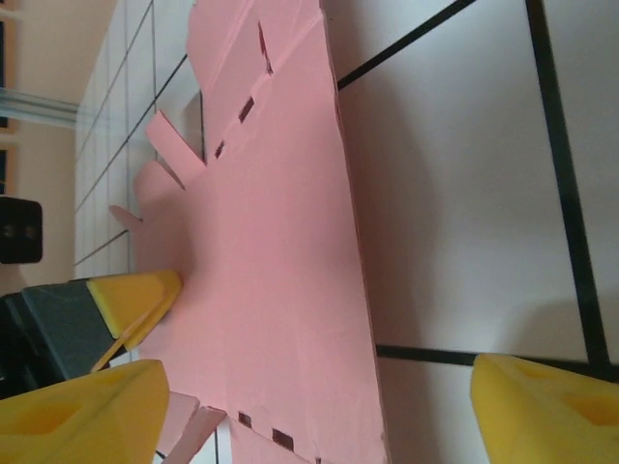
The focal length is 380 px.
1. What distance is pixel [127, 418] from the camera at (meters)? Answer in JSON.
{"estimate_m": 0.076}
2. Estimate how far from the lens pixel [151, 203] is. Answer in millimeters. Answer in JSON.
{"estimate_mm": 335}
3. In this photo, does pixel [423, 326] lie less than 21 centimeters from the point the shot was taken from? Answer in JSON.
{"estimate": true}
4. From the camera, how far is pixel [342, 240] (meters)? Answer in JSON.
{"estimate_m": 0.130}
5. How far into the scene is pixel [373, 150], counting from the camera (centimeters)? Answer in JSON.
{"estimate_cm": 13.5}
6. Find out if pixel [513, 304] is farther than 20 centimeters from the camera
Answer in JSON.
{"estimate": false}
